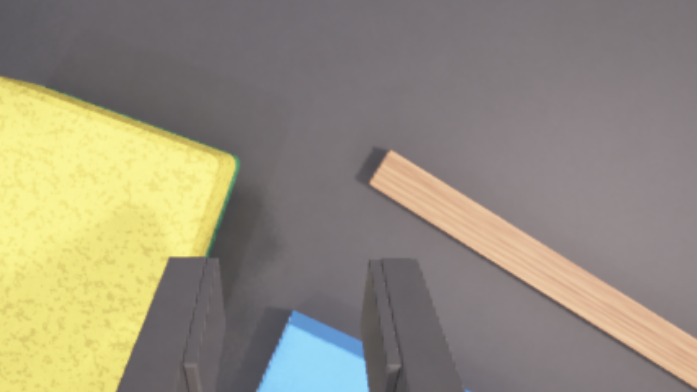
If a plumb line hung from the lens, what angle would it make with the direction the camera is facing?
Approximately 5 degrees
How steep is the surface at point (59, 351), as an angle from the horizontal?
Approximately 0 degrees
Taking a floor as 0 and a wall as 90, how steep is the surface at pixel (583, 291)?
Approximately 0 degrees
